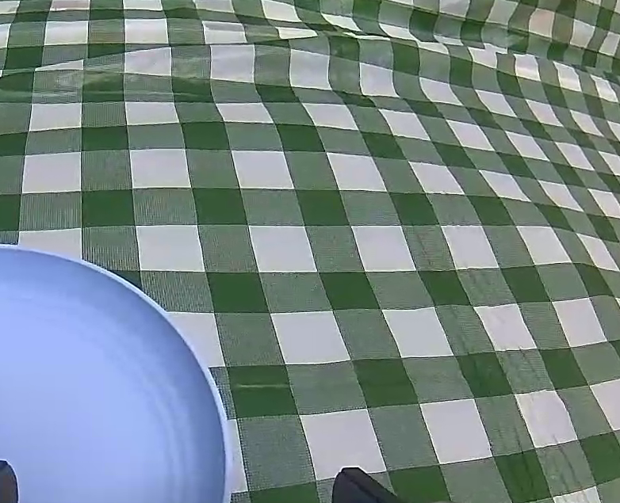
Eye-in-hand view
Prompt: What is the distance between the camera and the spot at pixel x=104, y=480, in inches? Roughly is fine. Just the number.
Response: 8

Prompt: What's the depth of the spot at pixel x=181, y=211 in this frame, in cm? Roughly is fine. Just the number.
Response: 32

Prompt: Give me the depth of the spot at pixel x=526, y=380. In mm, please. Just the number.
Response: 306

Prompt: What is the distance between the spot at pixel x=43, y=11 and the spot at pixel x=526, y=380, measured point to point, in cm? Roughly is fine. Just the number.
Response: 45

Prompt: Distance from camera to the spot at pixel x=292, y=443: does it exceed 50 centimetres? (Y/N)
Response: N

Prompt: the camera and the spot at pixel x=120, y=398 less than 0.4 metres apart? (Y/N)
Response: Y

